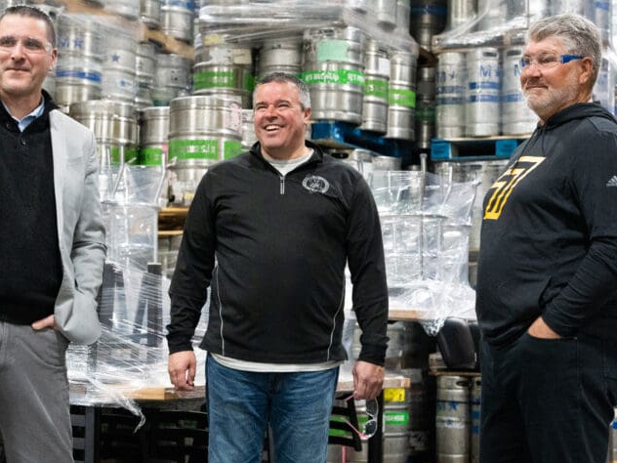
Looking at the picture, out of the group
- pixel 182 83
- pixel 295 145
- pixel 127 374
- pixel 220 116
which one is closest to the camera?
pixel 295 145

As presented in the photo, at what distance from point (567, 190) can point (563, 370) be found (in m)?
0.43

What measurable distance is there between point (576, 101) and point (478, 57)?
15.4ft

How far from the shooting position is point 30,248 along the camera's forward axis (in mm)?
2937

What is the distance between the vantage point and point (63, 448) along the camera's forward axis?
3010 mm

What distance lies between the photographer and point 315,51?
283 inches

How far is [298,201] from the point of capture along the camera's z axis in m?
3.39

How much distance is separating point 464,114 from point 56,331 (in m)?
5.21

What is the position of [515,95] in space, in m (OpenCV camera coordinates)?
(1.29, -0.85, 7.62)

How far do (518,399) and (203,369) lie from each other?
6.80 feet

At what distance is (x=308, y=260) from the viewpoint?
3.34m

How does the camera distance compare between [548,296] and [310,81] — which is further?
[310,81]

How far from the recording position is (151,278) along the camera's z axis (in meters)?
4.77

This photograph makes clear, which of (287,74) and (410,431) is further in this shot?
(410,431)

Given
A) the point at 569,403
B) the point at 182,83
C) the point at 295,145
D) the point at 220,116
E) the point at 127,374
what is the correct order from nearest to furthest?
the point at 569,403, the point at 295,145, the point at 127,374, the point at 220,116, the point at 182,83

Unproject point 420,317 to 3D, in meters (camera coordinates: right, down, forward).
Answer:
(0.61, 0.47, 6.67)

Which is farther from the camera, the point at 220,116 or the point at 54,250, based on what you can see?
the point at 220,116

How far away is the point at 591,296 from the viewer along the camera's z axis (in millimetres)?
2827

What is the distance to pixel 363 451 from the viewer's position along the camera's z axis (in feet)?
23.6

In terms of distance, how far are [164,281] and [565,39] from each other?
2.30 metres

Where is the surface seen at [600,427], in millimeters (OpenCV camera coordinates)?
(693, 464, 2918)

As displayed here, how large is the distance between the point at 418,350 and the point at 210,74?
85.9 inches

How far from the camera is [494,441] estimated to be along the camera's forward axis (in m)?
3.10
